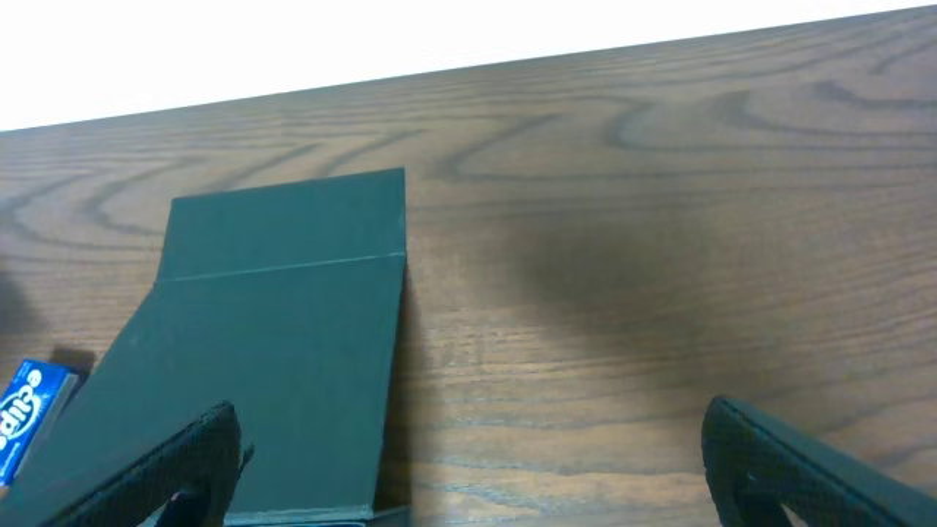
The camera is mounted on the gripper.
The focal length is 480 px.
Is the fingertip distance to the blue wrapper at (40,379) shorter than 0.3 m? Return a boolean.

False

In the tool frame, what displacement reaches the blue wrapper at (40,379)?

Left: 0.295 m; down: 0.139 m; forward: 0.188 m

